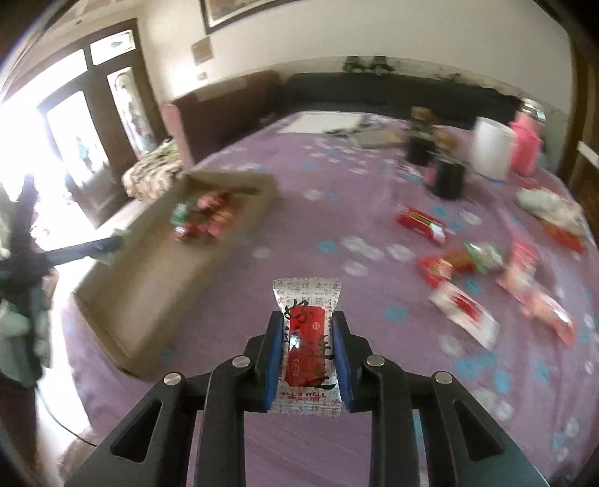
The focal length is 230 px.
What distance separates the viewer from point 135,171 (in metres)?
1.875

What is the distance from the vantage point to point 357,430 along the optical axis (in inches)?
5.05

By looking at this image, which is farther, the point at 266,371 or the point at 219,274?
the point at 219,274

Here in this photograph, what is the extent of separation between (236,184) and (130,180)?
2.544 m

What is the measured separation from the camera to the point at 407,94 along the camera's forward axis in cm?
105.3

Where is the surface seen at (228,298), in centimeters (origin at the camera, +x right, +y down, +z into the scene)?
(-7.9, 4.2, 22.2)

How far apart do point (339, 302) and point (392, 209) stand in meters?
0.153

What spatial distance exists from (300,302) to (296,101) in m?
1.730

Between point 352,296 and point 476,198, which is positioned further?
point 476,198

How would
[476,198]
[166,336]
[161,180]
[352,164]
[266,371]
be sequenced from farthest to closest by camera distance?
[161,180] → [352,164] → [476,198] → [166,336] → [266,371]

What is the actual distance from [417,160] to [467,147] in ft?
0.442

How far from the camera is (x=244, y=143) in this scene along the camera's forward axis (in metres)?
0.514

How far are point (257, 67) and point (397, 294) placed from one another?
2.268 m

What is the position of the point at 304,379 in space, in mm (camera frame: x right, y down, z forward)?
(-1, 52, 88)

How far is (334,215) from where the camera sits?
28.6 centimetres

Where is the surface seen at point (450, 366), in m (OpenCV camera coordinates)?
(0.120, 0.090, 0.147)

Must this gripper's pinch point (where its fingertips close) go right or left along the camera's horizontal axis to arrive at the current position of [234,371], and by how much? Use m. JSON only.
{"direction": "left", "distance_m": 0.025}

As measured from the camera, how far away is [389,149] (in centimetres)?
41.5

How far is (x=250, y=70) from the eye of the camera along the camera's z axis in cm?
158.2

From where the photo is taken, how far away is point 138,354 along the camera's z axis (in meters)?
0.145

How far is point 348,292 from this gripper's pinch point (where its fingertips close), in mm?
91

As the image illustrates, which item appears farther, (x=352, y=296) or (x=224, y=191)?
(x=224, y=191)

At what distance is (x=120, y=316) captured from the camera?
0.696ft

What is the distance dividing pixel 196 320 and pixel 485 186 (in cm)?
44.8

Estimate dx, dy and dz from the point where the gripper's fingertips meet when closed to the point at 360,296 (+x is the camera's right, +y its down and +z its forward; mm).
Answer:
(49, 0, 77)

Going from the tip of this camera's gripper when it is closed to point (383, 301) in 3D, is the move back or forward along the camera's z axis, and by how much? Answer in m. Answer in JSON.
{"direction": "forward", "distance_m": 0.070}

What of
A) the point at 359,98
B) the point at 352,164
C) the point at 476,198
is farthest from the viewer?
the point at 359,98
